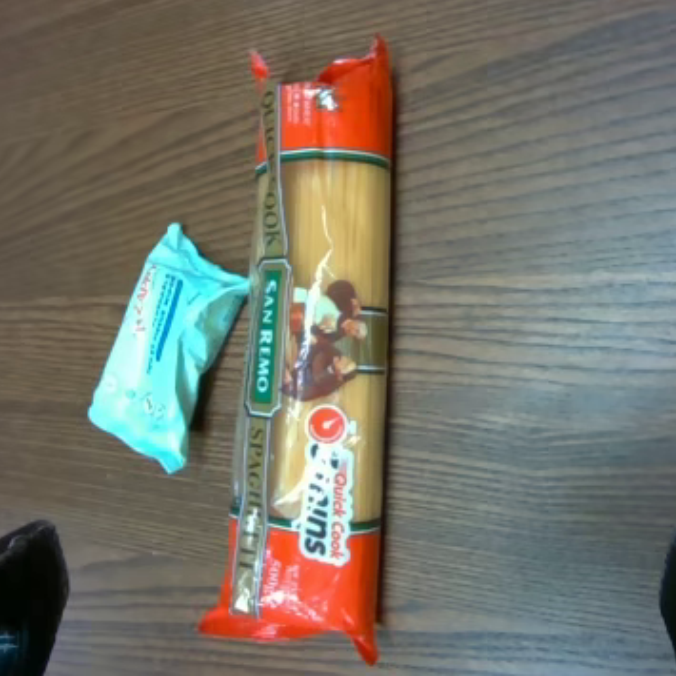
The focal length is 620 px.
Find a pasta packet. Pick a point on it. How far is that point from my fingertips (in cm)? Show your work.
Where the fingertips would meet: at (358, 557), depth ≈ 9.5 cm
Pasta packet: at (299, 587), depth ≈ 29.5 cm
Forward = object depth - fingertip depth = 29.5 - 9.5 = 20.0 cm
Right of the fingertips ≈ -2.9 cm
Down from the fingertips ≈ 8.8 cm
Straight-line distance = √(forward² + right² + down²) = √(20.0² + (-2.9)² + 8.8²) = 22.0 cm
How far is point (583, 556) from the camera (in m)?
0.28
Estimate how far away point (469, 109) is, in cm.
31.9
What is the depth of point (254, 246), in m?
0.33
